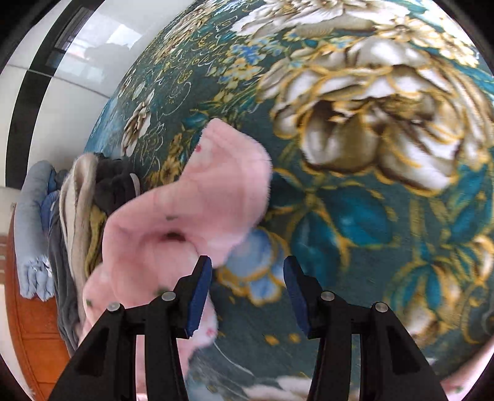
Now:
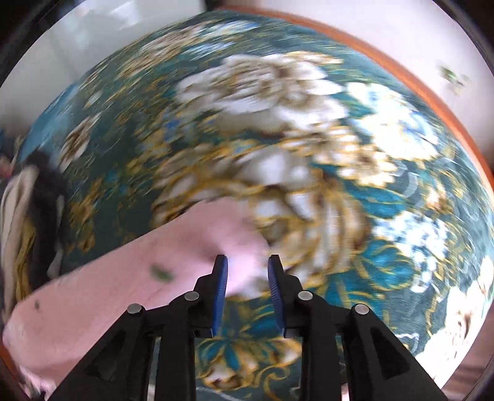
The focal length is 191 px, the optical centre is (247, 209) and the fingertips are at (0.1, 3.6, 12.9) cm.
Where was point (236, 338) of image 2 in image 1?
[438, 254]
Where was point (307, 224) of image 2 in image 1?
[448, 95]
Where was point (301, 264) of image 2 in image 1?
[466, 137]
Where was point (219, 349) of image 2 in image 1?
[418, 280]
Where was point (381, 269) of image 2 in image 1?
out of view
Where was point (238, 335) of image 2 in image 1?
[439, 248]
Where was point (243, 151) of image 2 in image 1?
[347, 45]
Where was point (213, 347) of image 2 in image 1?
[411, 279]
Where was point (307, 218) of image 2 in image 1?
[445, 90]
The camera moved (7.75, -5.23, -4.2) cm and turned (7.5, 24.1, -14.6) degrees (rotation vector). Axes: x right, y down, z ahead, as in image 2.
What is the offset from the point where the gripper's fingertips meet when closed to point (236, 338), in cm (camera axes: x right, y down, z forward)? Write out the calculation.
Match in image 1: (438, 254)
Lens distortion: too large to triangulate
Estimated depth ≈ 14.2 cm
Right of the camera ≈ -1.1 cm
Down from the camera ≈ 11.5 cm
Offset = (right, down, depth) - fingertips = (-1.1, 11.5, 14.2) - (0.1, 3.6, 12.9) = (-1.2, 7.9, 1.3) cm
Between the fingers? no
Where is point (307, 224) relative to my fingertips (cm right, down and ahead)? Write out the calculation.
Match in image 1: (448, 95)
Lens distortion: too large to triangulate
Estimated depth ≈ 17.3 cm
Right of the camera ≈ 5.6 cm
Down from the camera ≈ 1.3 cm
Offset = (right, down, depth) - fingertips = (5.6, 1.3, 17.3) - (0.1, 3.6, 12.9) = (5.5, -2.3, 4.4) cm
Between the fingers? no
